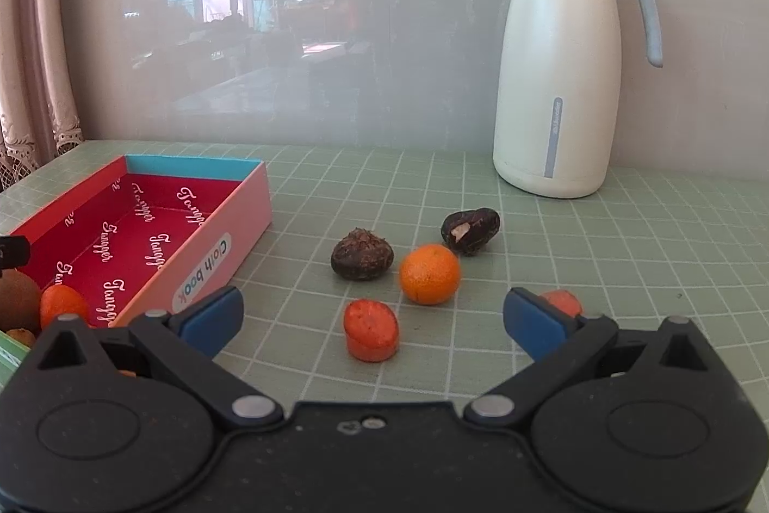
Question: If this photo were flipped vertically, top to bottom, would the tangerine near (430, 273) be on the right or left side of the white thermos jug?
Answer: Left

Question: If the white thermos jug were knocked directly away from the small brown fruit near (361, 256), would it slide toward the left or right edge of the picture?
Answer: Right

